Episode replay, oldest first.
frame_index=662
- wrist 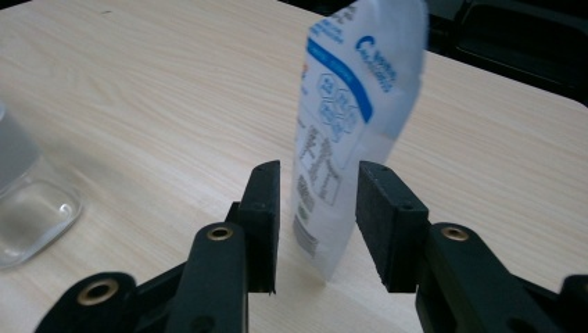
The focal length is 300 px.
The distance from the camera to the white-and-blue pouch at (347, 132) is 14.0 cm.
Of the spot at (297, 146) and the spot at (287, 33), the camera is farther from the spot at (287, 33).
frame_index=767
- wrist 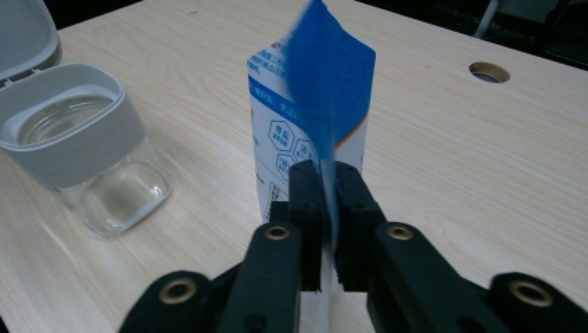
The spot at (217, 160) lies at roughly 29.0 cm from the camera.
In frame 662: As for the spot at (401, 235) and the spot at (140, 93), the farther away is the spot at (140, 93).
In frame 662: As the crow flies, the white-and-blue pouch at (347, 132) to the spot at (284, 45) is 34.8 cm.
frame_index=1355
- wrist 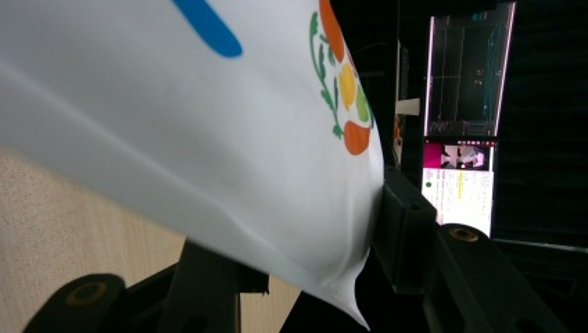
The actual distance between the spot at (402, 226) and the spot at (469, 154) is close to 225.6 cm.
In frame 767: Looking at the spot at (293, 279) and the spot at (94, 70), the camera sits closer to the spot at (293, 279).
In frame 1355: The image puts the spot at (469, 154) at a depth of 201.4 cm.
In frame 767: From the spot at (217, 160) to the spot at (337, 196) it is 22.1 cm.
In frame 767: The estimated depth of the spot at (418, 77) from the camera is 38.3 cm.
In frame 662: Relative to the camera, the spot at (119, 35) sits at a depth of 42.5 cm.
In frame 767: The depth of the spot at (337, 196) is 8.7 cm.
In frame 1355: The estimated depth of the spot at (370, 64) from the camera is 164.1 cm.
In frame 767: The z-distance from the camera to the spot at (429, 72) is 39.0 cm.
